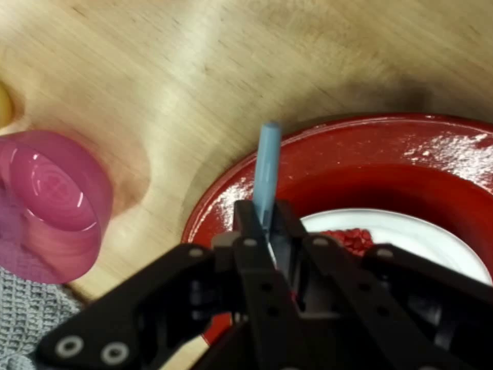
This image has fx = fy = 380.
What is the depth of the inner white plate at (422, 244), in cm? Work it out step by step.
Physical size ≈ 9.3 cm
Opposite edges: (321, 212), (481, 260)
Size in the image = sqrt((481 - 321)^2 + (260 - 212)^2) = 167 px
Distance from the camera = focal length * physical size / size in the image = 380 * 9.3 / 167 = 21.2 cm
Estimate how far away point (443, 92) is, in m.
0.199
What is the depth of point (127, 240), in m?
0.305
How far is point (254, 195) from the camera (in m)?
0.161
